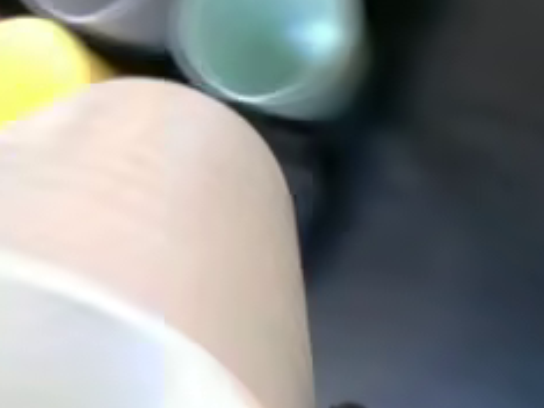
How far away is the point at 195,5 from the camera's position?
32.4cm

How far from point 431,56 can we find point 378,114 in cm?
3.9

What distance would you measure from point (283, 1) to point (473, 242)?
145mm

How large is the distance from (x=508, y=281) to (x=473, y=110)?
0.278ft

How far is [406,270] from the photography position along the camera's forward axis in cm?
37.0

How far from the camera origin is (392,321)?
0.370 metres

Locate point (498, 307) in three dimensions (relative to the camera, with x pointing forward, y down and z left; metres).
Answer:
(0.355, 0.048, -0.107)

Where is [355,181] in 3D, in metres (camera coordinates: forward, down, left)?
(0.382, -0.011, -0.043)

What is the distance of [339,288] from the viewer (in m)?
0.379

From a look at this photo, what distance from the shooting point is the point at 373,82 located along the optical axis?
0.385 meters

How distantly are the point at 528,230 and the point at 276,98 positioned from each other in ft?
0.456

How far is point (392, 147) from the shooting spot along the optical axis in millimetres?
378

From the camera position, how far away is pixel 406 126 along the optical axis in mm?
377

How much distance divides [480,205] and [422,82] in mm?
68

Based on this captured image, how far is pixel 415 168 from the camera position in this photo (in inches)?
14.72

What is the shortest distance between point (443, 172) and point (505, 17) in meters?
0.083

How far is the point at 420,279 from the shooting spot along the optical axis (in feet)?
1.207

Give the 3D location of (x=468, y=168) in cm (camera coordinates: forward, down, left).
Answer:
(36.6, -1.8, -9.6)
